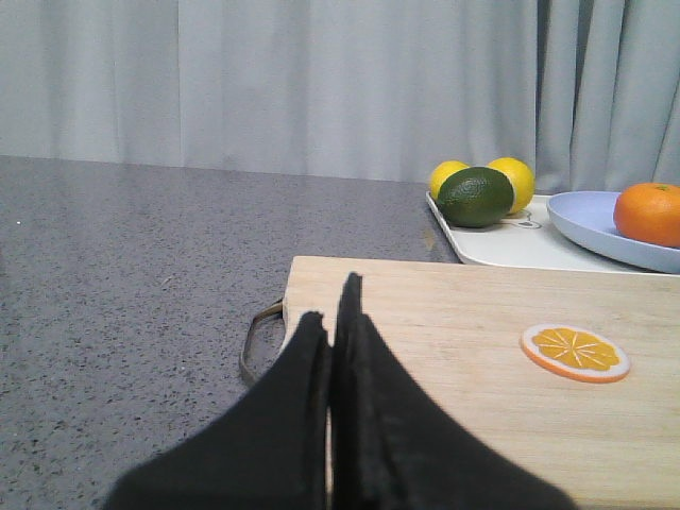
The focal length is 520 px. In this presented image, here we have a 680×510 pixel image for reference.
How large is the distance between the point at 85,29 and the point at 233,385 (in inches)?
23.73

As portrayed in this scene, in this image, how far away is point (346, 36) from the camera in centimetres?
70.6

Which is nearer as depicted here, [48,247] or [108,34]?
[48,247]

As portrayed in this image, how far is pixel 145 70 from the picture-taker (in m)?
0.707

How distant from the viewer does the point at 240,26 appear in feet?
2.277

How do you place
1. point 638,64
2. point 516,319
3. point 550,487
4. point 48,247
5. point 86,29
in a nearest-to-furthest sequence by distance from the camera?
point 550,487, point 516,319, point 48,247, point 86,29, point 638,64

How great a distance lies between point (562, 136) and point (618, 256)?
1.094ft

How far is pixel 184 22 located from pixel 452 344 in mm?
580

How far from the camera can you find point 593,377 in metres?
0.274

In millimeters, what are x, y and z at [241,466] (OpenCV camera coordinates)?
(-11, 26, 58)

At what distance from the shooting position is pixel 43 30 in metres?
0.686

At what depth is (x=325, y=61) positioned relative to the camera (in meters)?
0.716

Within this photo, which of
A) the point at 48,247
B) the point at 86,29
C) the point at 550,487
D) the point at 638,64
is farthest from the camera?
the point at 638,64

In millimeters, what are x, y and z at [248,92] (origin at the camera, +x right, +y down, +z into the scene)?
(-129, -192, 725)

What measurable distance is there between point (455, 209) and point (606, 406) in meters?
0.305

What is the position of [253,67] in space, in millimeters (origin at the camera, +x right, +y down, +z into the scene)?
(-119, -224, 713)

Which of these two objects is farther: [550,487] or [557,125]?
[557,125]

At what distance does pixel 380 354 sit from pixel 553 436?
0.178 metres

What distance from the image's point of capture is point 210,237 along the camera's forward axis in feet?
1.636

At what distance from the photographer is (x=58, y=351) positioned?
0.299 m

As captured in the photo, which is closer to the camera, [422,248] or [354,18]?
[422,248]

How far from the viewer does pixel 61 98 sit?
0.718m

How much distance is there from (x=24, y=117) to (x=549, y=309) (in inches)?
28.34
